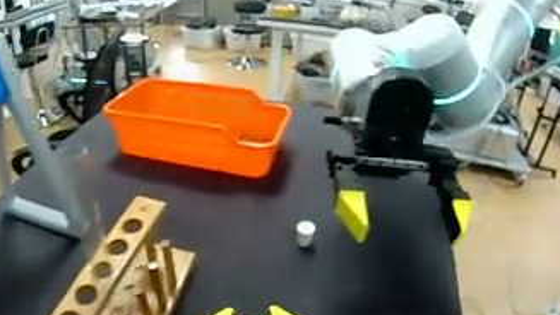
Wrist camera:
> how long is the thing, the orange bin at <175, 122>
Use centimeters. A rough figure will do. Just the number.
31
